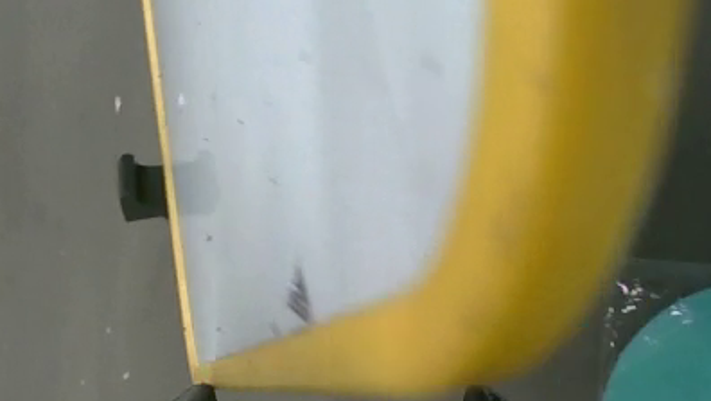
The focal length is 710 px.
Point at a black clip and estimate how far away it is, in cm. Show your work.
Location: (139, 187)
Edges: (139, 162), (145, 218)
Size in pixels = √((145 − 139)² + (218 − 162)²) = 56 px
True size ≈ 1.8 cm
Depth = focal length × true size ÷ size in pixels = 710 × 1.8 ÷ 56 = 22.8 cm
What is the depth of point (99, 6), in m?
0.281
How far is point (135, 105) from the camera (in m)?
0.269
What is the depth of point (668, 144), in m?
0.157
